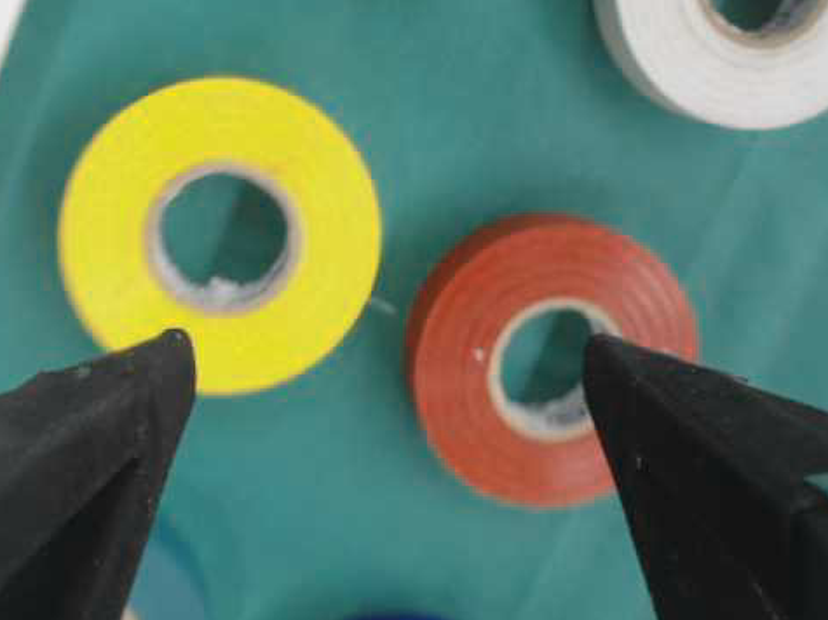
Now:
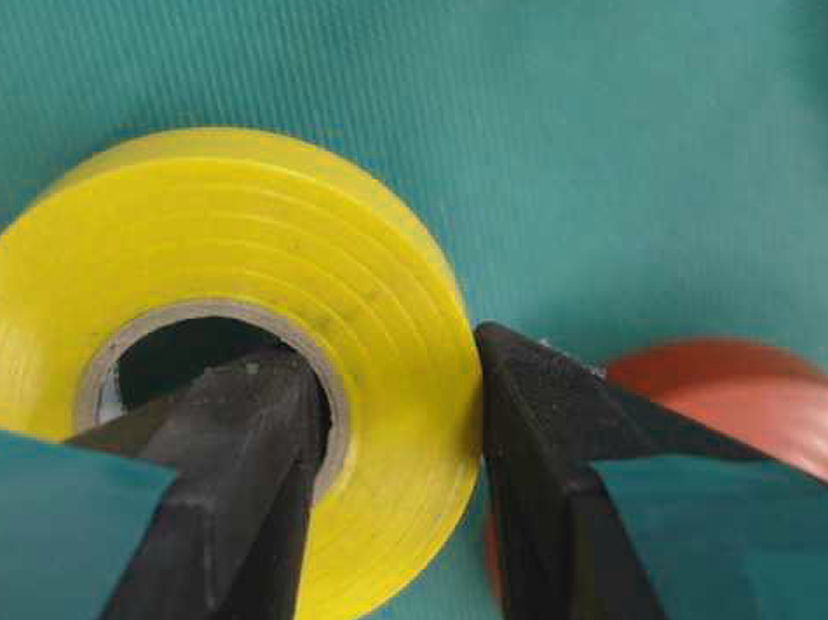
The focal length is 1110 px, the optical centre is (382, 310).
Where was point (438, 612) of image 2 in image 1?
[372, 419]
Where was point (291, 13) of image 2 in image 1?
[227, 30]
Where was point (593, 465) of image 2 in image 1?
on the gripper
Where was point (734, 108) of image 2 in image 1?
[509, 61]
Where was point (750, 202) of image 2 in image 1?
[530, 119]
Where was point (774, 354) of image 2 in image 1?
[561, 214]
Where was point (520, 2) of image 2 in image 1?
[364, 10]
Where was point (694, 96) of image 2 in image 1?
[482, 56]
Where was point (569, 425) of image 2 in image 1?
on the gripper
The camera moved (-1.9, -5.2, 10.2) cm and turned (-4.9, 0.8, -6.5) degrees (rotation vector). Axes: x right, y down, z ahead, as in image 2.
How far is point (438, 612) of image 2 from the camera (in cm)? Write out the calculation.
Match in image 1: (372, 419)
Lens distortion: small
Without the rotation = (372, 419) rotated by (4.9, -0.8, 6.5) degrees = (350, 321)
Shift in y = 321 - 612 = -291 px
Pixels from centre = 321 - 310 = 11 px
Depth = (focal length * move down - pixels from centre * move ahead) / shift = (1110 * (-5.2) - 11 * 10.2) / (-291) = (-5772 - 112.2) / (-291) = -5884.2 / (-291) = 20.2 cm
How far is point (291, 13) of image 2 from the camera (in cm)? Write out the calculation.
Match in image 1: (227, 30)
Lens distortion: small
Without the rotation = (227, 30) rotated by (4.9, -0.8, 6.5) degrees = (246, -91)
Shift in y = -91 - 13 = -104 px
Pixels from centre = -91 - 310 = -401 px
Depth = (focal length * move down - pixels from centre * move ahead) / shift = (1110 * (-5.2) - (-401) * 10.2) / (-104) = (-5772 - (-4090.2)) / (-104) = -1681.8 / (-104) = 16.2 cm
